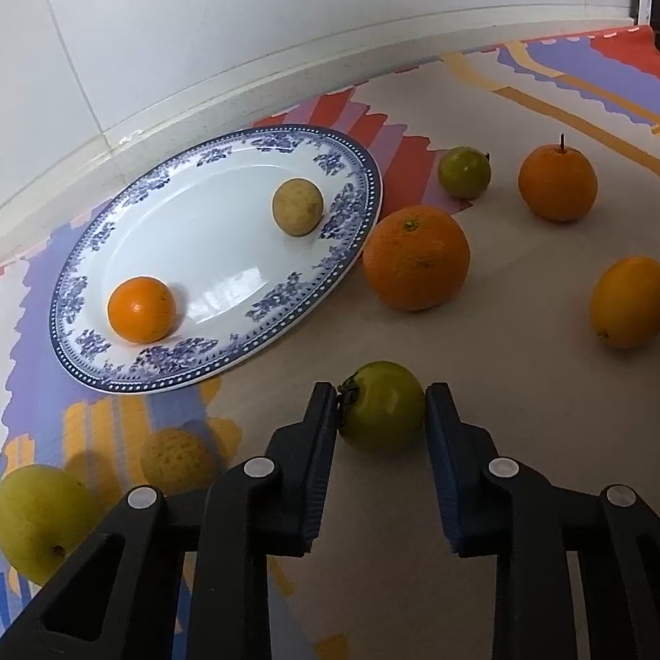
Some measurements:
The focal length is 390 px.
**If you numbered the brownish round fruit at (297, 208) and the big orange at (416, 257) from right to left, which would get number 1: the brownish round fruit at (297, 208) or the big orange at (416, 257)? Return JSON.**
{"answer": "the big orange"}

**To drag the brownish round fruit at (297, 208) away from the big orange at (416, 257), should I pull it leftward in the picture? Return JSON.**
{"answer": "yes"}

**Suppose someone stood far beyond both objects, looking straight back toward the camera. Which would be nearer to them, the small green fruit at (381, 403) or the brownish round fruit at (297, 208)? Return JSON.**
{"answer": "the brownish round fruit"}

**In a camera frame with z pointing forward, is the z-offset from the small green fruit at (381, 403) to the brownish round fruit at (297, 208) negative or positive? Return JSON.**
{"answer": "positive"}

